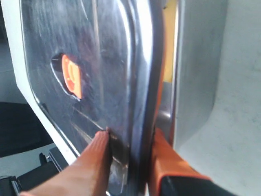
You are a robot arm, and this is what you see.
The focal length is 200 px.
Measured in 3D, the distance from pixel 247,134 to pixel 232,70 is 4.2 cm.
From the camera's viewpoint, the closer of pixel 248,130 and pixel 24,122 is pixel 248,130.
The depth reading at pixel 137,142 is 8.6 cm.
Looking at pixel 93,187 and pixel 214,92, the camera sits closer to pixel 93,187.
